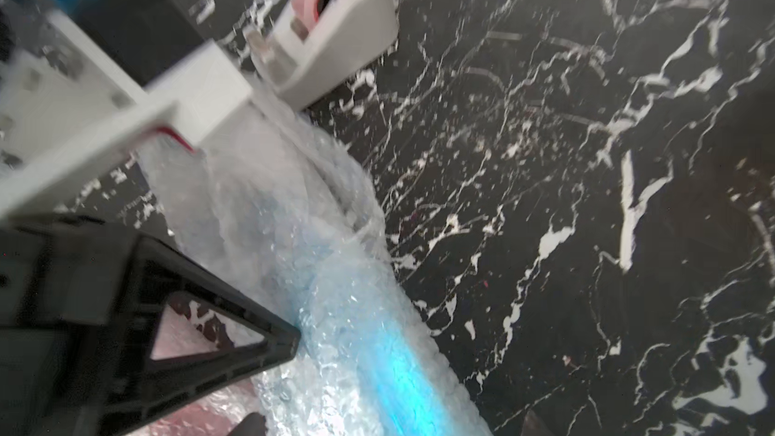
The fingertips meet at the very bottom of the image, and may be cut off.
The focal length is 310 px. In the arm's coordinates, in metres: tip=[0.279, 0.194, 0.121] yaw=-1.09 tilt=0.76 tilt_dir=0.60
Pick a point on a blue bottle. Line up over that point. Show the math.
Blue bottle: at (411, 378)
Spot straight below the gripper: (410, 402)
Gap right in the image ≈ 0.001 m
Gap up in the image ≈ 0.010 m
Image right, in the arm's axes = (cos(yaw), sin(yaw)) = (cos(-1.09), sin(-1.09)) = (0.462, -0.887)
Image up, in the arm's axes = (-sin(yaw), cos(yaw)) = (0.887, 0.462)
Move = gap right × image right + gap up × image up = 0.001 × (0.462, -0.887) + 0.010 × (0.887, 0.462) = (0.009, 0.004) m
New position = tip + move = (0.279, 0.194) + (0.009, 0.004) = (0.288, 0.198) m
Length of the move = √(0.009² + 0.004²) = 0.010 m
Already lined up (within 0.02 m)? 0.010 < 0.02, so yes
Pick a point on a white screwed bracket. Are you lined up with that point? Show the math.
White screwed bracket: at (108, 109)
Spot straight below the gripper: (410, 402)
Gap right in the image ≈ -0.098 m
Gap up in the image ≈ 0.095 m
Image right, in the arm's axes = (cos(yaw), sin(yaw)) = (cos(-1.09), sin(-1.09)) = (0.462, -0.887)
Image up, in the arm's axes = (-sin(yaw), cos(yaw)) = (0.887, 0.462)
Move = gap right × image right + gap up × image up = -0.098 × (0.462, -0.887) + 0.095 × (0.887, 0.462) = (0.039, 0.131) m
New position = tip + move = (0.279, 0.194) + (0.039, 0.131) = (0.318, 0.325) m
Length of the move = √(0.039² + 0.131²) = 0.137 m
Lined up (within 0.02 m)? 0.137 ≥ 0.02, so no
